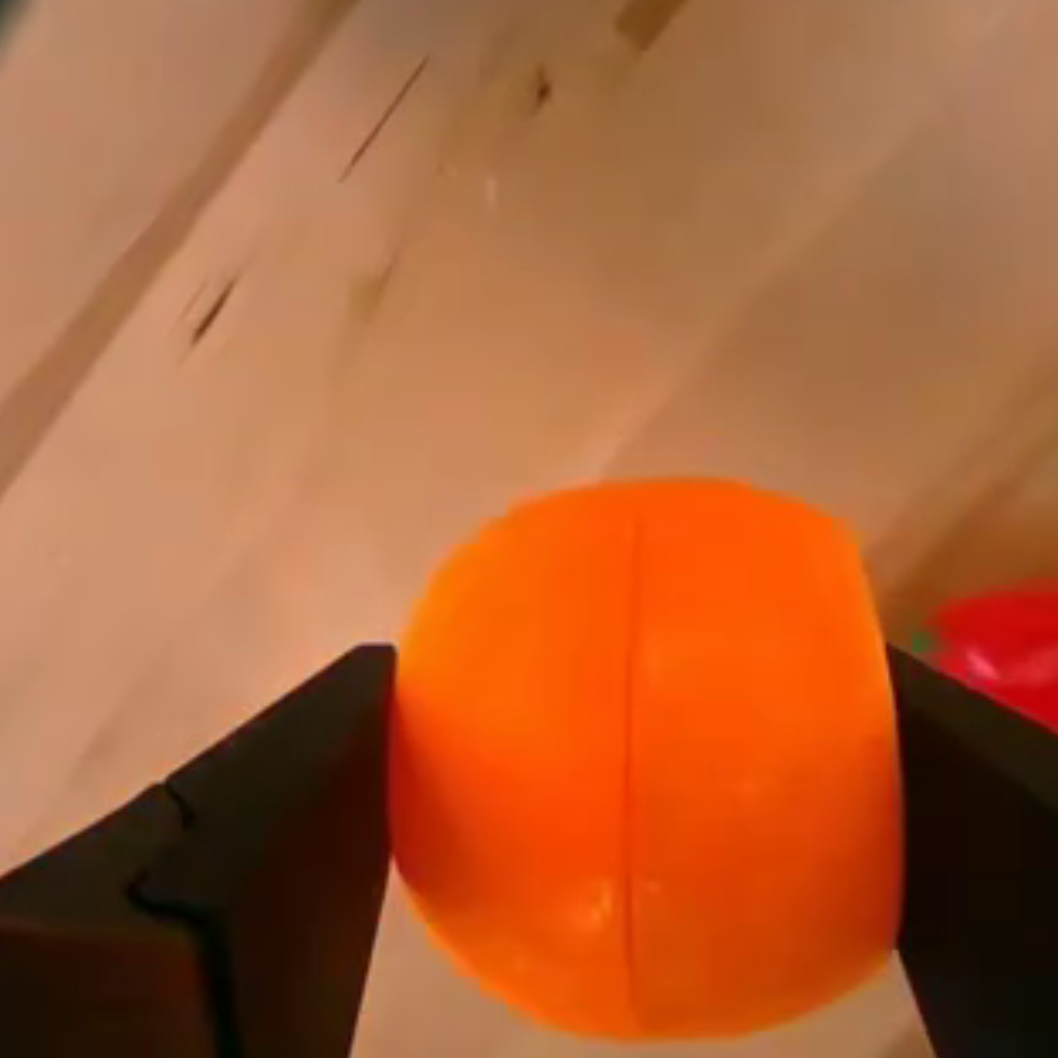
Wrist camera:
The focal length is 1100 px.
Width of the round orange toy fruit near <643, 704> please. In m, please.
Width-wise, the round orange toy fruit near <643, 704> comes in at 0.042 m.

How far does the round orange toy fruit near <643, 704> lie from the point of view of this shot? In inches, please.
In camera coordinates, the round orange toy fruit near <643, 704> has a depth of 3.3 in.

